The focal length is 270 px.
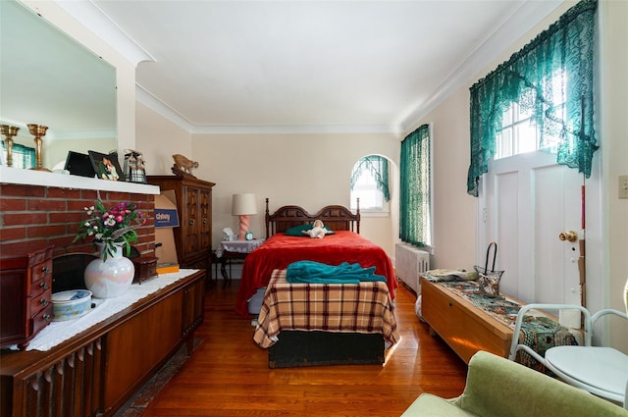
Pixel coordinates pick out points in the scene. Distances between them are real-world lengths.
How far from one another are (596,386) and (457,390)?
94 centimetres

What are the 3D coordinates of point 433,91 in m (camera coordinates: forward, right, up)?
(3.31, 1.48, 1.45)

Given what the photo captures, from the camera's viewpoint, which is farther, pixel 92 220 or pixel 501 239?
pixel 501 239

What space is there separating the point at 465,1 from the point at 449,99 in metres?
1.37

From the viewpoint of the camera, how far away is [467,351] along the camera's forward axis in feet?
6.07

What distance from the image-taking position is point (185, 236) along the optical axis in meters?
3.57

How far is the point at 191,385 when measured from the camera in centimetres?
187

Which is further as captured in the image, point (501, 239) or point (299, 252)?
point (299, 252)

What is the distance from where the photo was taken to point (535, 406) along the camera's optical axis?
3.02ft

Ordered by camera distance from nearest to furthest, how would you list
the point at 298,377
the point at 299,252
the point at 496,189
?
the point at 298,377
the point at 496,189
the point at 299,252

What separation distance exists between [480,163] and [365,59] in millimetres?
1442

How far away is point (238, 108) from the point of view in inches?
154

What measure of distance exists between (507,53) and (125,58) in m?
3.19

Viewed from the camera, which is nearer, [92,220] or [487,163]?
[92,220]

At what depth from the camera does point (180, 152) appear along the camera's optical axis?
4352 millimetres

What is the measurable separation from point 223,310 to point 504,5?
3.83m

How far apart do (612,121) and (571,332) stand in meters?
1.15

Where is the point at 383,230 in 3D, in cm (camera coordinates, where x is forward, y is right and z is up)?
(552, 143, -44)

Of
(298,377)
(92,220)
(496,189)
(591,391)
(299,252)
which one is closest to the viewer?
(591,391)

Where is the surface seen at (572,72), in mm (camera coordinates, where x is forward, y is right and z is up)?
(1549, 1496, 789)

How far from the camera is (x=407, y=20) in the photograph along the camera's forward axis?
202cm

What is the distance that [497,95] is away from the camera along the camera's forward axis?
7.18 ft

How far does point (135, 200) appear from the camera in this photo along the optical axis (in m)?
2.24
